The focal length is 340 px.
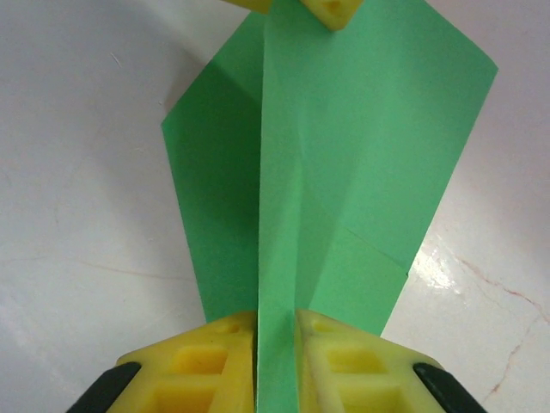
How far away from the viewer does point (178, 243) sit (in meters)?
0.105

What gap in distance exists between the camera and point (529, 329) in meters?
0.124

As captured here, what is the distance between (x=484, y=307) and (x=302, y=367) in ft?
0.278

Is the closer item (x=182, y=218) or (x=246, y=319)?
(x=246, y=319)

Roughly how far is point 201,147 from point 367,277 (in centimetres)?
6.9

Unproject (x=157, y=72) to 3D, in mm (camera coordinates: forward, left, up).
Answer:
(115, 40, 46)

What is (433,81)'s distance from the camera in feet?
0.441

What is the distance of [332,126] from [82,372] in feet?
0.355

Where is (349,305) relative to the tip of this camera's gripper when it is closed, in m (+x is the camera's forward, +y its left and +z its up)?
(0.015, -0.023, 0.002)

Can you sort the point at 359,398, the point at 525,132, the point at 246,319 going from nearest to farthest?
the point at 359,398
the point at 246,319
the point at 525,132

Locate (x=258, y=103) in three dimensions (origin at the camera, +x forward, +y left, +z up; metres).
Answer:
(0.116, 0.005, 0.035)

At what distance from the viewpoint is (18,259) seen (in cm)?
9.5

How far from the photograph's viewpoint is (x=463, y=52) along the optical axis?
0.143 metres

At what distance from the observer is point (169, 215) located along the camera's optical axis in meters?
0.106

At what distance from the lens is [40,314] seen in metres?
0.094

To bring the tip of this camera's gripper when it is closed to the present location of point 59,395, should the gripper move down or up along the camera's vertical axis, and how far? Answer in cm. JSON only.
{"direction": "down", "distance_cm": 1.8}

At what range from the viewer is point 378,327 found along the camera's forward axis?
11.1 centimetres

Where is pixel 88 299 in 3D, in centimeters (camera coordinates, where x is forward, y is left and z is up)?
(9.7, 5.3, -2.7)

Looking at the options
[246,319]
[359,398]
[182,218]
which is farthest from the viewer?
[182,218]

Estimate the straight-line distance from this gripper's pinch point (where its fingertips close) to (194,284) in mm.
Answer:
29

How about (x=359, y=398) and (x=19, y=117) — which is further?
(x=19, y=117)

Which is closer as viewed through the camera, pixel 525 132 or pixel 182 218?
pixel 182 218

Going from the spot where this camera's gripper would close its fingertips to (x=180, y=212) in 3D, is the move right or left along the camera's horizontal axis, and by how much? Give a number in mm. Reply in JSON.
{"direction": "left", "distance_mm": 31}

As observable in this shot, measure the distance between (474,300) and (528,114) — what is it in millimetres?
87

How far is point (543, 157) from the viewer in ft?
0.468

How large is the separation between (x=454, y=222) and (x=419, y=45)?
0.073 metres

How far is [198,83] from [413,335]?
114 millimetres
